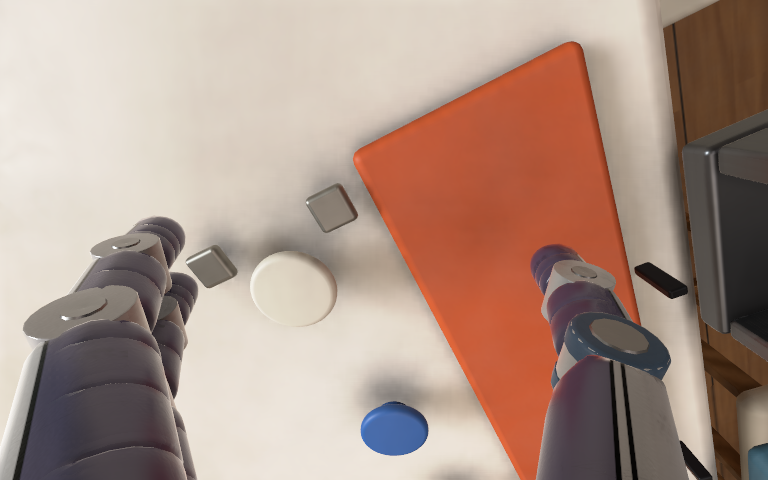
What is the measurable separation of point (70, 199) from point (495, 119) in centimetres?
24.1

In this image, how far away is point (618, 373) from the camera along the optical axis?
0.066m

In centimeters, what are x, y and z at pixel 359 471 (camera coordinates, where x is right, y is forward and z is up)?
(-2.2, 29.2, -20.8)

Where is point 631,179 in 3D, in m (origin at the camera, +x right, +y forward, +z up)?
(0.139, 0.183, 0.034)

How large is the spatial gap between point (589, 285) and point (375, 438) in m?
0.191

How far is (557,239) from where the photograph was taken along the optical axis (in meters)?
0.184

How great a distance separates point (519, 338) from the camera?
21.3 centimetres

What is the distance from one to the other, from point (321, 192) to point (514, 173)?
0.100m

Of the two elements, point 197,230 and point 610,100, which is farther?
point 197,230

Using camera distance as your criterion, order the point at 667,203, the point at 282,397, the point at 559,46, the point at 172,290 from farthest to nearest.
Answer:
the point at 282,397, the point at 667,203, the point at 559,46, the point at 172,290

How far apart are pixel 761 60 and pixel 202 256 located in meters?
1.340

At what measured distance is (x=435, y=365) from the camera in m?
0.240

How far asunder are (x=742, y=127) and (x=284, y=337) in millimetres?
287

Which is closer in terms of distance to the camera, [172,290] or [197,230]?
[172,290]

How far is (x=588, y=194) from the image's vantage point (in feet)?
0.567

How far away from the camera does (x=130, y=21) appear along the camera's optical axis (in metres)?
0.152

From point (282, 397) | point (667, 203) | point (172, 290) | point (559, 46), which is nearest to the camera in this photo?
point (172, 290)

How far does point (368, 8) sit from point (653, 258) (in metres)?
0.219

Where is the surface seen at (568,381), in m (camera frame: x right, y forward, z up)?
(0.039, 0.069, -0.030)

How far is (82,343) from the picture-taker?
55mm

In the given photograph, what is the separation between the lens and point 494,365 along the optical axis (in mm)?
222

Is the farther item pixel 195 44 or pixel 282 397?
pixel 282 397

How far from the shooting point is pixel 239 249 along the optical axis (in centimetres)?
20.1
